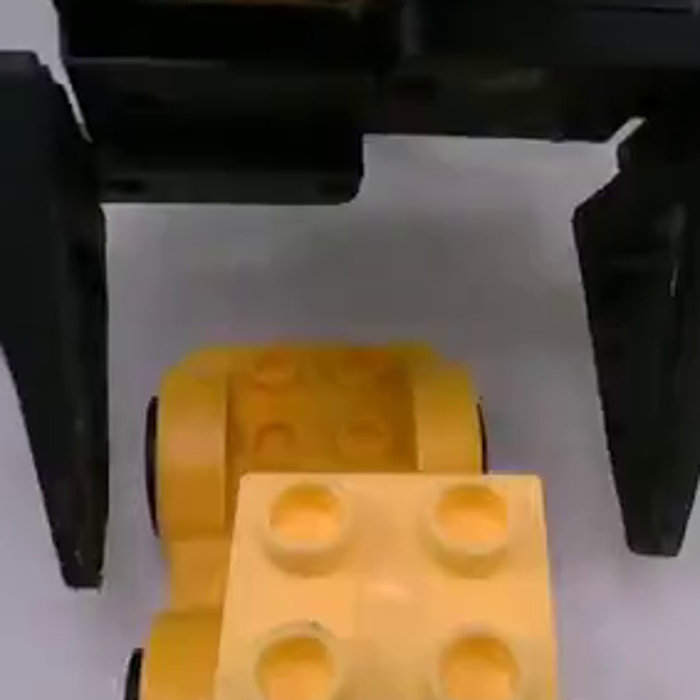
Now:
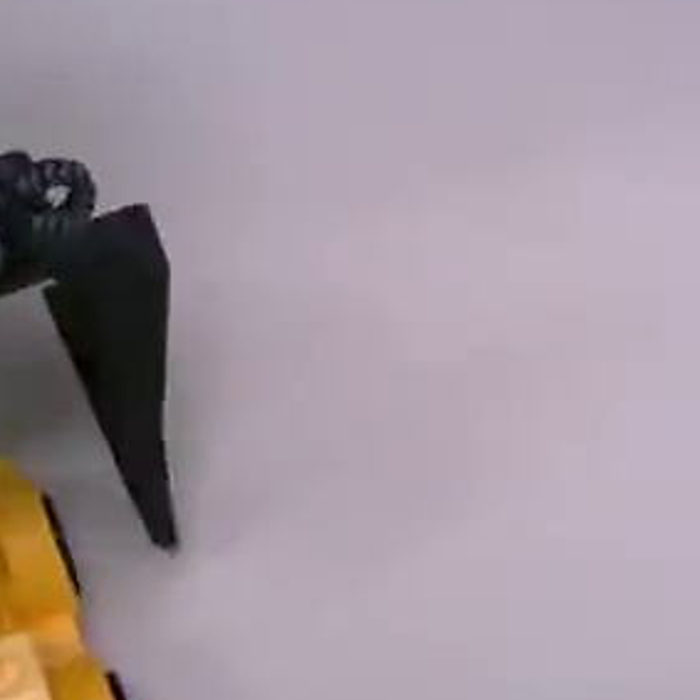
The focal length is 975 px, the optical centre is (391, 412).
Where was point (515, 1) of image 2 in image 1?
out of view
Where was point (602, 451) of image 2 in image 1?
out of view
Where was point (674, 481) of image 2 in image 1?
out of view
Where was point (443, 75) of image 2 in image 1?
out of view
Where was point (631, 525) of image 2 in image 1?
out of view
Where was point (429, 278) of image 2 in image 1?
out of view
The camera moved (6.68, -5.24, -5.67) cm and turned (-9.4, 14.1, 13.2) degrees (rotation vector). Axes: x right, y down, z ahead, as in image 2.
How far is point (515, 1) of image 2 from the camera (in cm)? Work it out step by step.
Same point in image 1: out of view, so can't triangulate
Estimated depth ≈ 38.5 cm
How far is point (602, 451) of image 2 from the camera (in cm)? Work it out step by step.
Same point in image 1: out of view, so can't triangulate
Estimated depth ≈ 30.2 cm
